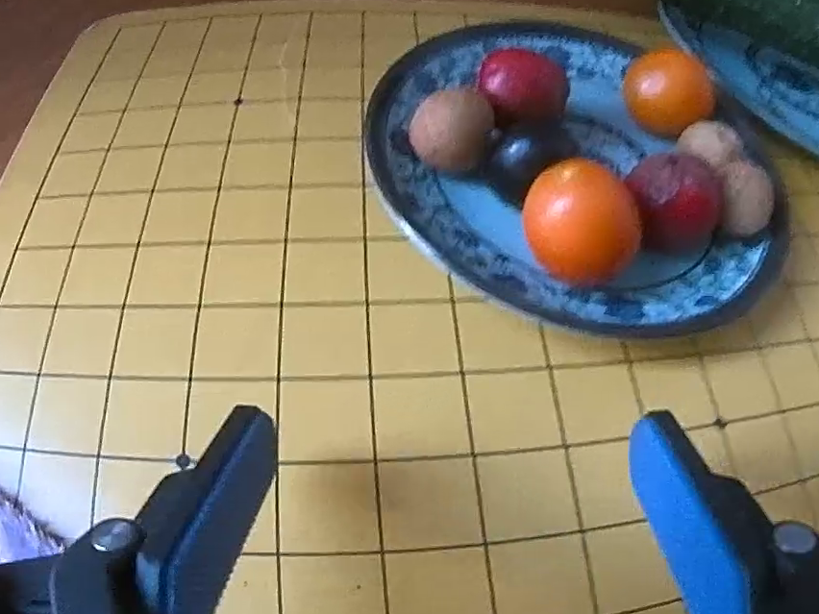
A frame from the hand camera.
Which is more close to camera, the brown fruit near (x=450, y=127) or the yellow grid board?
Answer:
The yellow grid board
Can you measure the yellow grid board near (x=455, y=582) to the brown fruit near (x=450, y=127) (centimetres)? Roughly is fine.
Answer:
Approximately 12cm
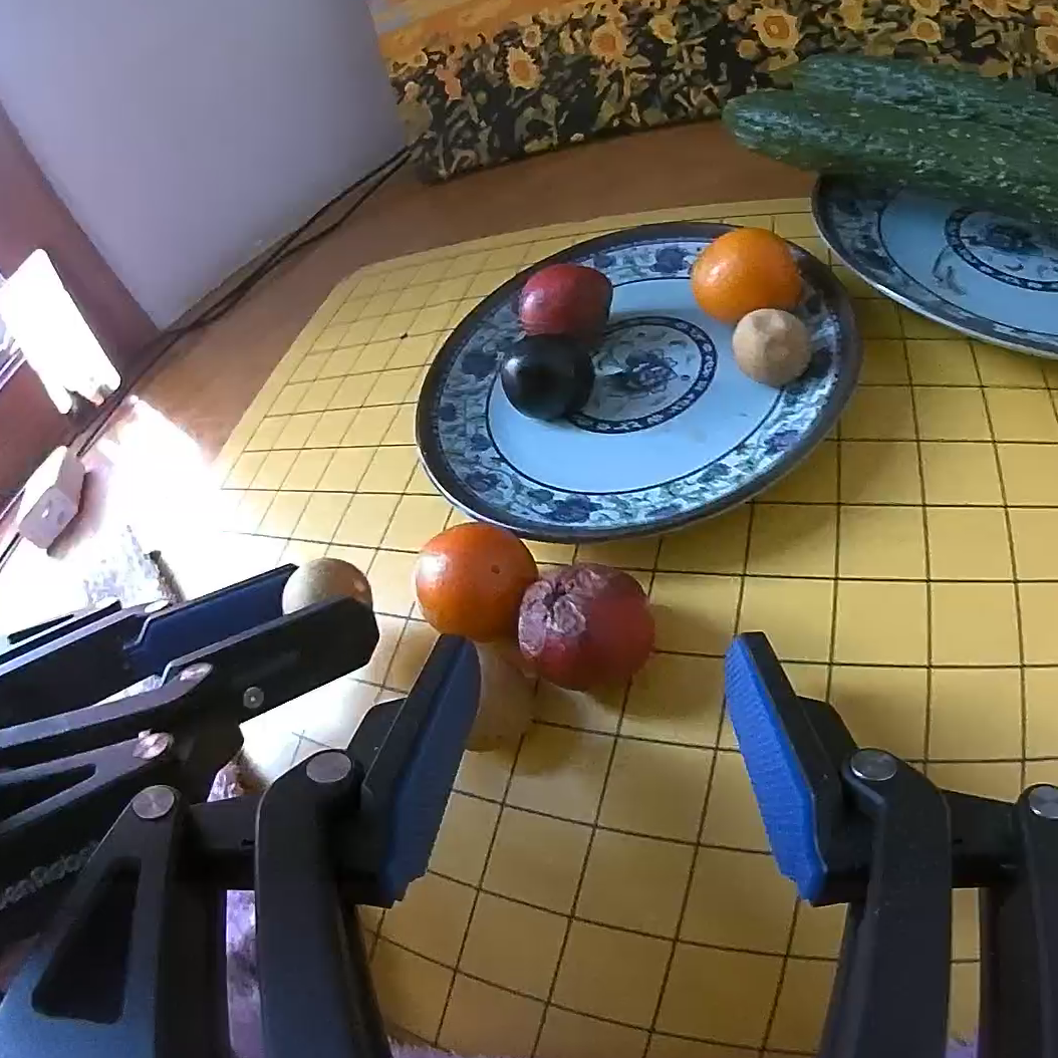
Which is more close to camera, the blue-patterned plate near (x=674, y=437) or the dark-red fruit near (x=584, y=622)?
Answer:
The dark-red fruit
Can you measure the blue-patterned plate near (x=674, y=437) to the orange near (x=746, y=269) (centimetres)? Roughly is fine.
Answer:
Approximately 6cm
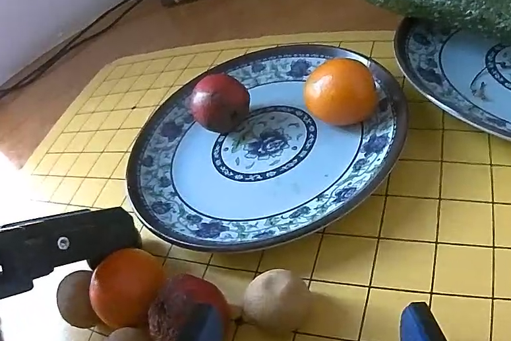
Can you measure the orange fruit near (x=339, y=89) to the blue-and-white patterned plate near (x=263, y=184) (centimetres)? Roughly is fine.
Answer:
Approximately 6cm
